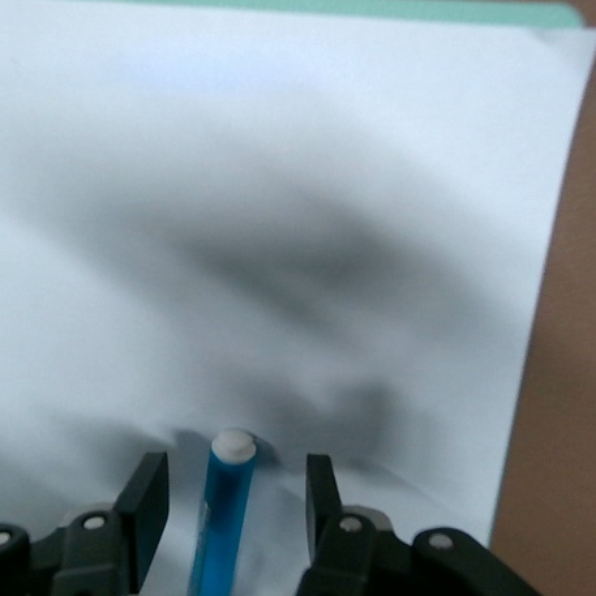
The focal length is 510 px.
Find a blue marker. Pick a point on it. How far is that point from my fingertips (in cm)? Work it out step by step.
Where the fingertips would meet: at (239, 484), depth ≈ 16.4 cm
Blue marker: at (231, 467), depth ≈ 17.0 cm
Ahead = object depth - fingertip depth = 17.0 - 16.4 = 0.6 cm
Right of the fingertips ≈ -0.3 cm
Down from the fingertips ≈ -0.4 cm
Straight-line distance = sqrt(ahead^2 + right^2 + down^2) = sqrt(0.6^2 + (-0.3)^2 + (-0.4)^2) = 0.8 cm
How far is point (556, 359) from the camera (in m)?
0.165
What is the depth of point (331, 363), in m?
0.170
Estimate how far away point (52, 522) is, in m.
0.192
